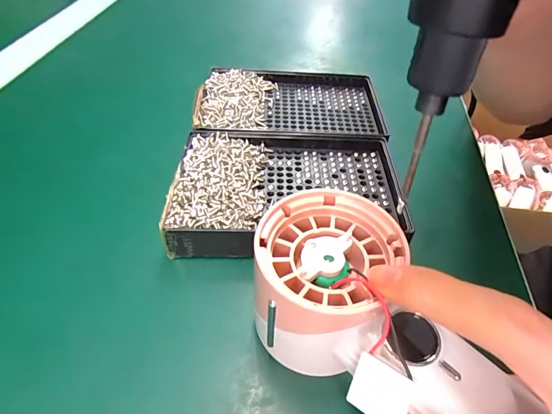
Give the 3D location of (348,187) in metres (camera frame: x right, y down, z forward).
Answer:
(0.047, -0.013, 0.242)

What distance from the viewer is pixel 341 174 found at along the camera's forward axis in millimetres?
249

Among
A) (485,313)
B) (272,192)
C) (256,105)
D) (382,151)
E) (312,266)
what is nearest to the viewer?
(485,313)

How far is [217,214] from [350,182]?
8.8cm

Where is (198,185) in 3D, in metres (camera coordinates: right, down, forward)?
(-0.044, -0.012, 0.223)

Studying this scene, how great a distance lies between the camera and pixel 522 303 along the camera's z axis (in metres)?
0.108

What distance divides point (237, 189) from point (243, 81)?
4.84 inches

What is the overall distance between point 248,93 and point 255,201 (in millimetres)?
115

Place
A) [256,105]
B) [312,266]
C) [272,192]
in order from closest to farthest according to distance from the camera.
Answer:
[312,266]
[272,192]
[256,105]

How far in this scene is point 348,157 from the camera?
0.263 meters

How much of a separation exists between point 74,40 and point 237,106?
239 mm

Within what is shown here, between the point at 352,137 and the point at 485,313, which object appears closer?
the point at 485,313

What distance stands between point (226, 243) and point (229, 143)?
0.078 m

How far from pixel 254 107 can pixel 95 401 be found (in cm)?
68.6

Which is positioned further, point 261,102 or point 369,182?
point 261,102

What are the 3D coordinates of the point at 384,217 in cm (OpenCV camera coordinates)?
(4.7, 0.5, 16.5)

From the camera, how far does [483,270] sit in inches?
9.87

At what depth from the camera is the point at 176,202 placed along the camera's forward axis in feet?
0.715

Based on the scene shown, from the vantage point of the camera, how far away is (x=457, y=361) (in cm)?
13.5

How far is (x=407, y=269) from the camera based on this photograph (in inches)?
5.28

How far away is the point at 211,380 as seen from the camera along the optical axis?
0.738m

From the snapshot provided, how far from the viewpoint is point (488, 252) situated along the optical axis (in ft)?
0.830
